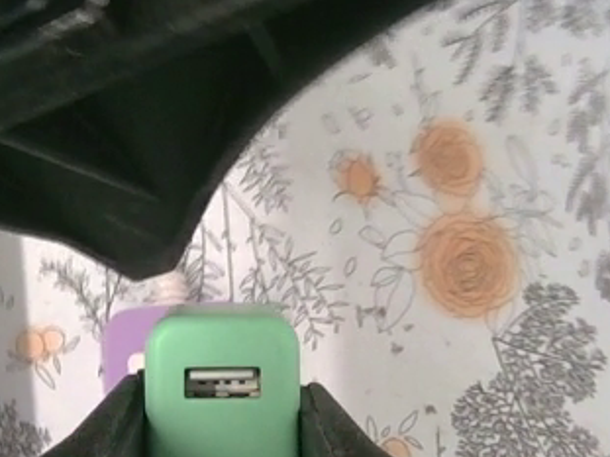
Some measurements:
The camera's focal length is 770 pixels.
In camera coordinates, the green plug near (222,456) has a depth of 0.122 m.
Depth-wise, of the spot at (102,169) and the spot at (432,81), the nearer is the spot at (102,169).
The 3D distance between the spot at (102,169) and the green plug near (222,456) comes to 0.053 m.
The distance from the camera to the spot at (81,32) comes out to 0.093 m.
